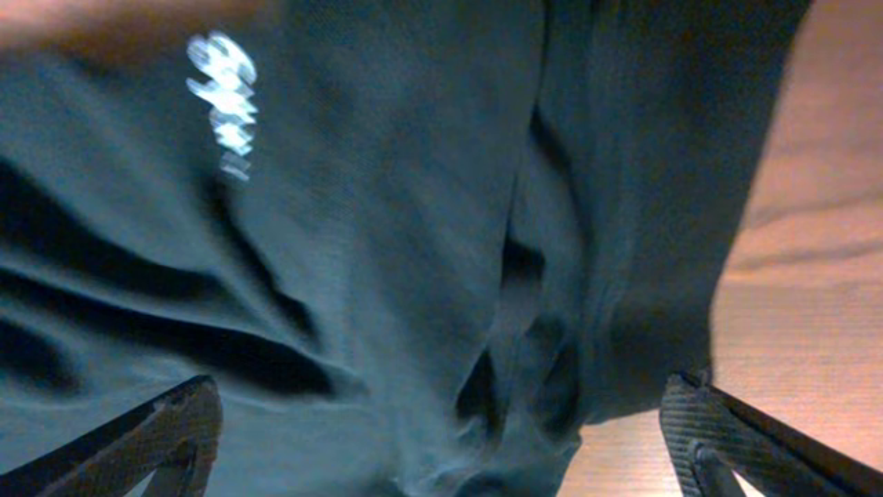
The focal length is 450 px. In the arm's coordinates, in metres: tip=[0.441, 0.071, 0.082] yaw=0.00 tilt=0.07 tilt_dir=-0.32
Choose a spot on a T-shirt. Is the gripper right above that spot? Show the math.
T-shirt: pixel (237, 192)
Spot straight below the gripper: (423, 243)
Gap right in the image ~ -0.064 m
Gap up in the image ~ 0.022 m
Image right, in the arm's axes = (cos(yaw), sin(yaw)) = (cos(0.00), sin(0.00)) = (1.000, 0.000)
Image up, in the arm's axes = (-sin(yaw), cos(yaw)) = (0.000, 1.000)
Move = gap right * image right + gap up * image up = -0.064 * (1.000, 0.000) + 0.022 * (0.000, 1.000) = (-0.064, 0.022) m
New position = tip + move = (0.441, 0.071) + (-0.064, 0.022) = (0.377, 0.093) m
Distance to move = sqrt((-0.064)**2 + 0.022**2) = 0.068 m
Lined up (within 0.02 m)? 0.068 >= 0.02, so no
